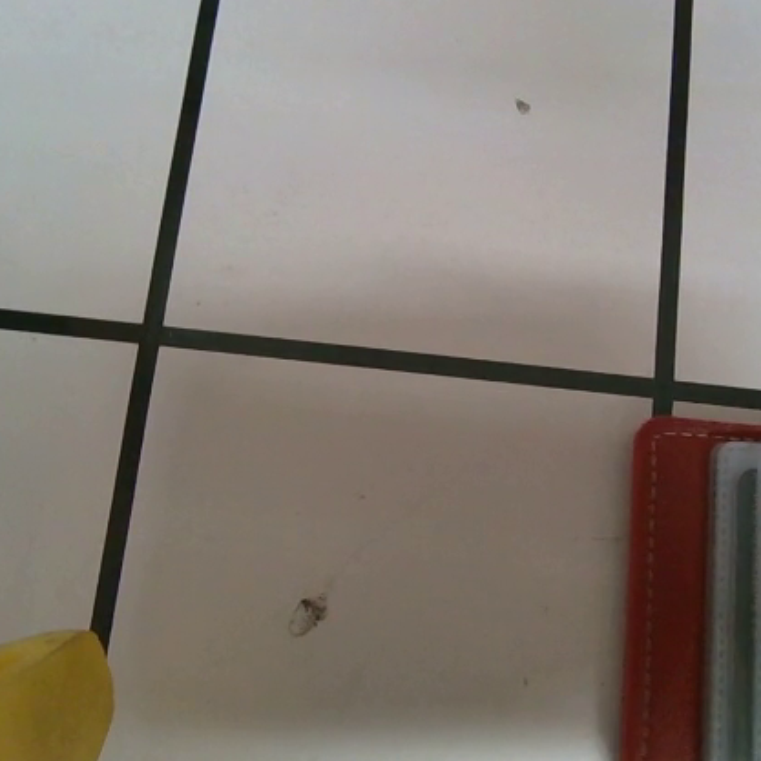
(1) How far must I translate sideways so my jaws align with the red card holder @ <674, 448>?
A) right: 1.5in B) left: 1.5in
Solution: A) right: 1.5in
(2) What's the forward offset of the red card holder @ <674, 448> from the fingertips along the tool axis?
A) 0.5in B) 1.9in C) 1.2in D) 0.8in
Solution: B) 1.9in
